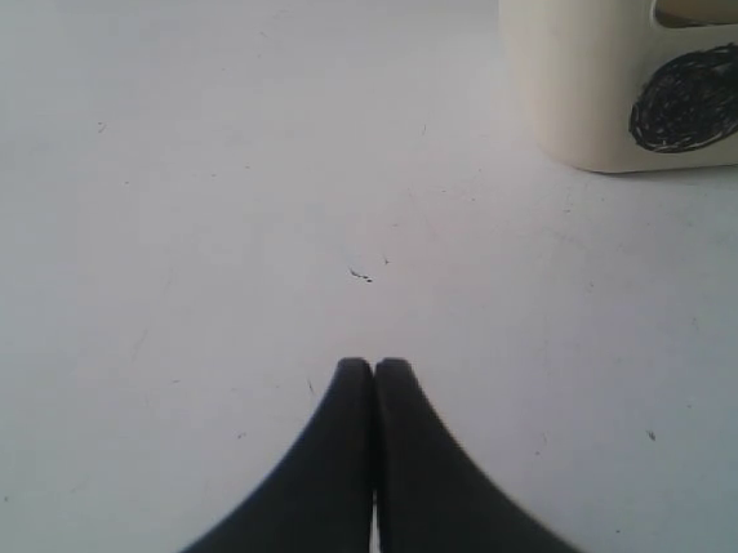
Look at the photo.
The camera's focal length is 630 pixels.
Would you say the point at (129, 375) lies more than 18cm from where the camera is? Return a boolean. true
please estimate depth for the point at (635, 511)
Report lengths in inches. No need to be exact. 9in or so.
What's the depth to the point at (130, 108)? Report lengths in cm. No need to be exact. The point at (130, 108) sits about 48cm away.
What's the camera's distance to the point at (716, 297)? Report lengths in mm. 308mm from the camera.
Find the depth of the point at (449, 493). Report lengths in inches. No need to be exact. It's 3in away.
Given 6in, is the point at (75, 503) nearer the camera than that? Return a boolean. false
